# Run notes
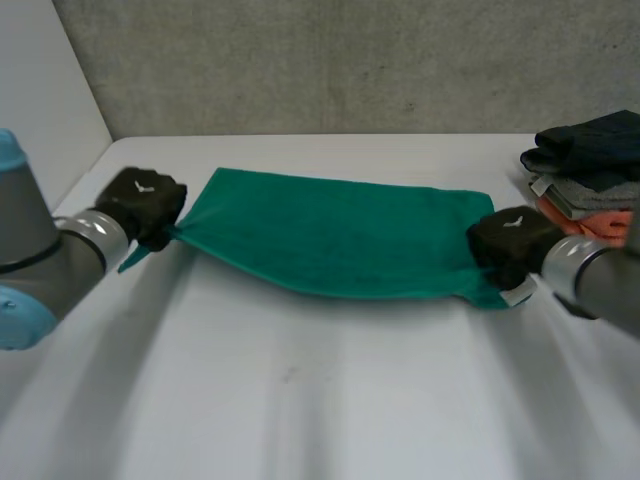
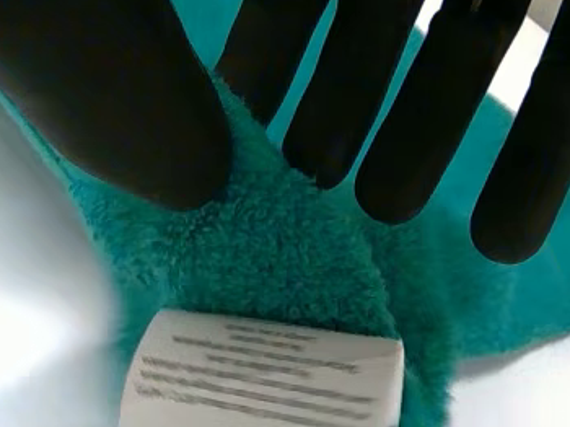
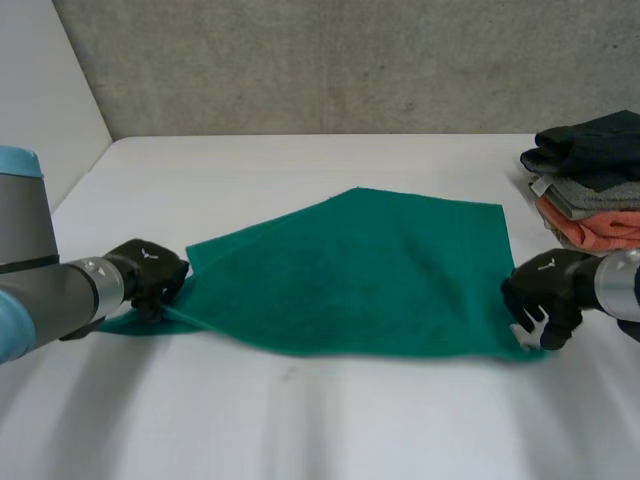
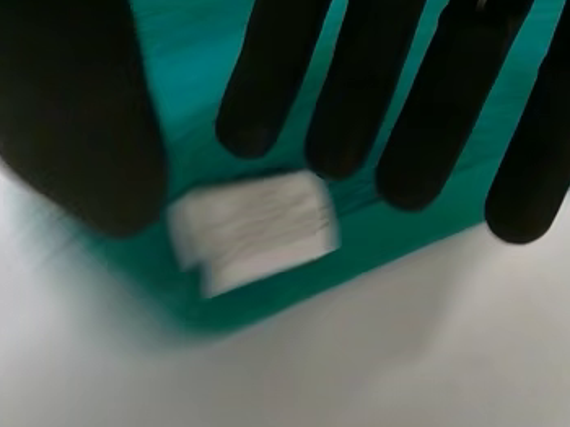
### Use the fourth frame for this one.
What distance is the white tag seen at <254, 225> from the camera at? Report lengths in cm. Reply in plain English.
The camera is 18.9 centimeters from the white tag seen at <254, 225>.

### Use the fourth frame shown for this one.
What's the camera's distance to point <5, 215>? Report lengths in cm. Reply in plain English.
Maybe 18.4 centimeters.

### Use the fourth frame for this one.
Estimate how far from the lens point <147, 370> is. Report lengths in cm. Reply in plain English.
Its depth is about 17.4 centimeters.

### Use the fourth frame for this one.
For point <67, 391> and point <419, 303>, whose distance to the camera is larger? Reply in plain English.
Point <419, 303>, by depth.

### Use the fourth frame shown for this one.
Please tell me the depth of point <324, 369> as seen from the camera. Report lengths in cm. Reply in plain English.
That's 18.5 centimeters.

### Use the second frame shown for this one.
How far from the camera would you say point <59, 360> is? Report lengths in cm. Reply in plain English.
The camera is 17.4 centimeters from point <59, 360>.

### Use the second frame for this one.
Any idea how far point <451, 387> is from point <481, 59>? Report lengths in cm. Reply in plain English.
Straight line: 13.8 centimeters.

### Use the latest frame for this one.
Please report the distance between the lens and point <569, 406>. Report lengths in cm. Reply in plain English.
20.1 centimeters.

